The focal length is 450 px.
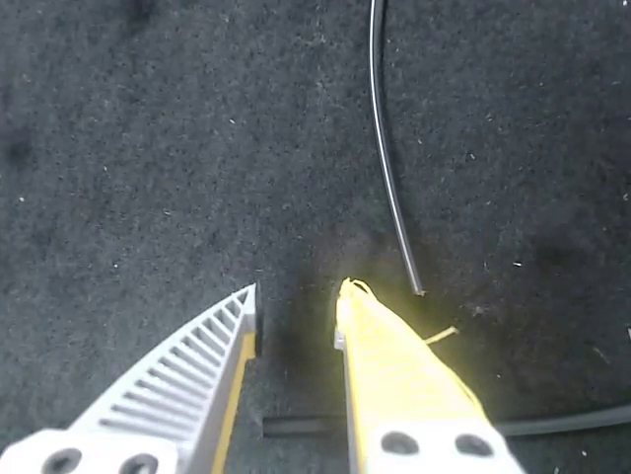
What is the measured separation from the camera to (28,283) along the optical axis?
0.470 feet

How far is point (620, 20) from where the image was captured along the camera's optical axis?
131 mm

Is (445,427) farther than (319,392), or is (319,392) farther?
(319,392)

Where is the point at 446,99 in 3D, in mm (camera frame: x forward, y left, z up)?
(135, -42, 39)

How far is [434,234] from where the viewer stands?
0.433 feet

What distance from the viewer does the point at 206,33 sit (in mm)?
143

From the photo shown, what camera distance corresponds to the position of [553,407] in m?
0.12

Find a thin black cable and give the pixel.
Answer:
(389,178)

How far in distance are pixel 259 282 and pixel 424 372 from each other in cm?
6.0

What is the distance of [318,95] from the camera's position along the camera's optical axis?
13.8cm

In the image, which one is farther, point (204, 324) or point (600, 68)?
point (600, 68)

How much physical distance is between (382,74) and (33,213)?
0.390 ft

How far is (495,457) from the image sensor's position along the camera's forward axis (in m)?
0.07

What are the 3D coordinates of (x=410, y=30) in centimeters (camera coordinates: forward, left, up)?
(13.7, -3.2, 6.1)

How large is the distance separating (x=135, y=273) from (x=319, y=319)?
0.194ft

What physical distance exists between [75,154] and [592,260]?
0.523ft

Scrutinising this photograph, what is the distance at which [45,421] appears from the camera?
0.14m

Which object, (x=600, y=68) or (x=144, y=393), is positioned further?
(x=600, y=68)
